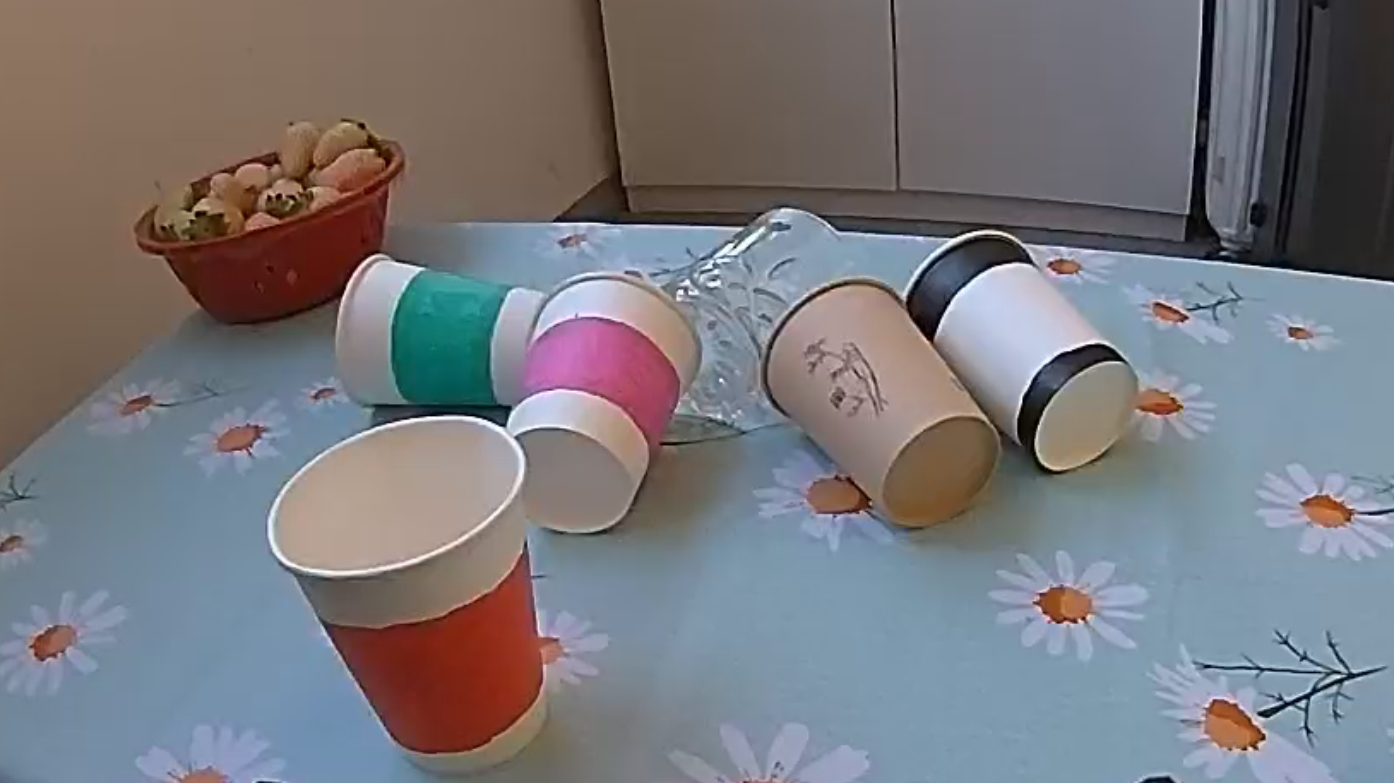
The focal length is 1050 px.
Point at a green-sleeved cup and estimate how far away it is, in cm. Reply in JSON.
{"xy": [437, 334], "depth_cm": 46.5}
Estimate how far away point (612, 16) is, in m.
1.69
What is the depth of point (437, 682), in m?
0.29
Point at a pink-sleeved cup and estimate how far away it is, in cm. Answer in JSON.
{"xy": [600, 394], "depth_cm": 39.2}
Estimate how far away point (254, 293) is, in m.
0.59
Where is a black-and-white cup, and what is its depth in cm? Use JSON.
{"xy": [1028, 352], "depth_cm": 39.8}
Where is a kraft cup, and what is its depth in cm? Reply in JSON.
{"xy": [882, 403], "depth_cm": 37.8}
